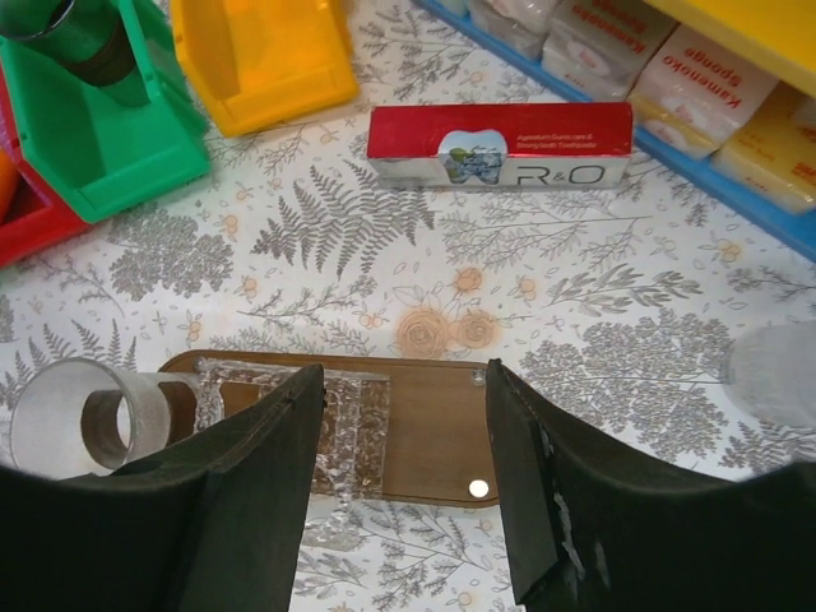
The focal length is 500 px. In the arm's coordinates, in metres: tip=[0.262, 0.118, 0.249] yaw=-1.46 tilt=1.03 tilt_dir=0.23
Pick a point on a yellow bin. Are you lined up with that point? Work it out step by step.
Yellow bin: pixel (264, 63)
Spot straight below the gripper: (465, 381)
Error right in the image: about -0.176 m
Error up in the image: about 0.279 m
Image right, in the arm's axes = (cos(yaw), sin(yaw)) = (cos(-1.46), sin(-1.46)) = (0.111, -0.994)
Image up, in the arm's axes = (-sin(yaw), cos(yaw)) = (0.994, 0.111)
Move = error right * image right + error up * image up = -0.176 * (0.111, -0.994) + 0.279 * (0.994, 0.111) = (0.258, 0.206) m
New position = tip + move = (0.262, 0.118) + (0.258, 0.206) = (0.520, 0.324) m
Length of the move = sqrt(0.258^2 + 0.206^2) = 0.330 m
Lined up (within 0.02 m)? 0.330 >= 0.02, so no
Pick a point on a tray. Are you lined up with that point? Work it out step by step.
Tray: pixel (437, 451)
Spot straight below the gripper: (465, 381)
Error right in the image: about -0.021 m
Error up in the image: about -0.049 m
Image right, in the arm's axes = (cos(yaw), sin(yaw)) = (cos(-1.46), sin(-1.46)) = (0.111, -0.994)
Image up, in the arm's axes = (-sin(yaw), cos(yaw)) = (0.994, 0.111)
Move = error right * image right + error up * image up = -0.021 * (0.111, -0.994) + (-0.049) * (0.994, 0.111) = (-0.051, 0.015) m
New position = tip + move = (0.262, 0.118) + (-0.051, 0.015) = (0.211, 0.133) m
Length of the move = sqrt((-0.051)^2 + 0.015^2) = 0.053 m
Lined up (within 0.02 m)? 0.053 >= 0.02, so no
